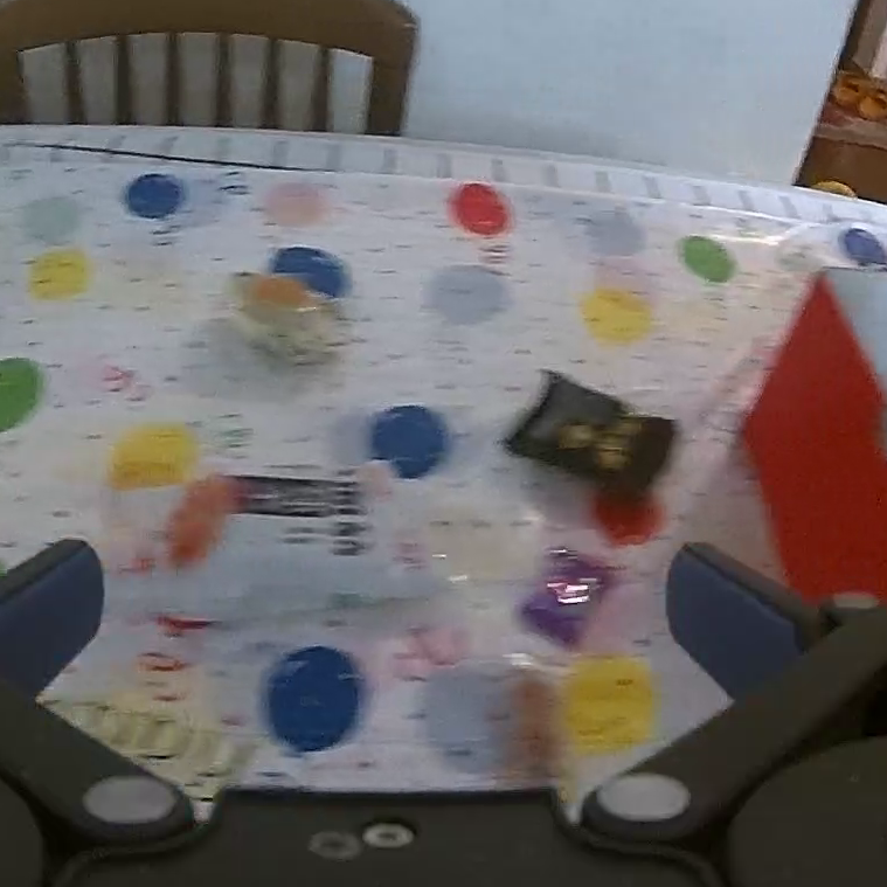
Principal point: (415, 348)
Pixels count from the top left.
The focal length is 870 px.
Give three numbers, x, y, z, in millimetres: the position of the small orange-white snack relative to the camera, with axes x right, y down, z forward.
[-52, -12, 428]

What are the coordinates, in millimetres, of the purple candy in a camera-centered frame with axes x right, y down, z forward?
[75, 102, 359]

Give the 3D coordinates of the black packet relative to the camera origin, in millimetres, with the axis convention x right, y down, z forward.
[93, 45, 392]

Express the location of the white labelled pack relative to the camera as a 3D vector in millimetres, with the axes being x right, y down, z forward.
[-37, 72, 325]

